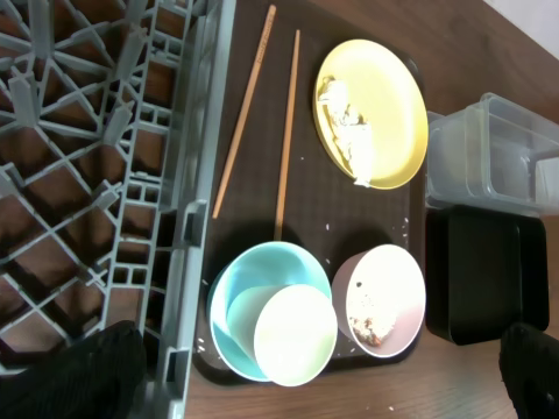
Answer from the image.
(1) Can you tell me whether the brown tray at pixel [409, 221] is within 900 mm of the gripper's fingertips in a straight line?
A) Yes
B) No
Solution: A
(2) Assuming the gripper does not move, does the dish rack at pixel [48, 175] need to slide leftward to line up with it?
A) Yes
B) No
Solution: B
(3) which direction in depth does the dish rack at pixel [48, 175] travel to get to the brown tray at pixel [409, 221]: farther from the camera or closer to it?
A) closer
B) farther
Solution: B
